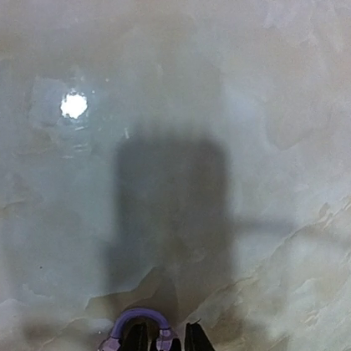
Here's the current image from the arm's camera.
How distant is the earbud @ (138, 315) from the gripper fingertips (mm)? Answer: Approximately 12 mm.
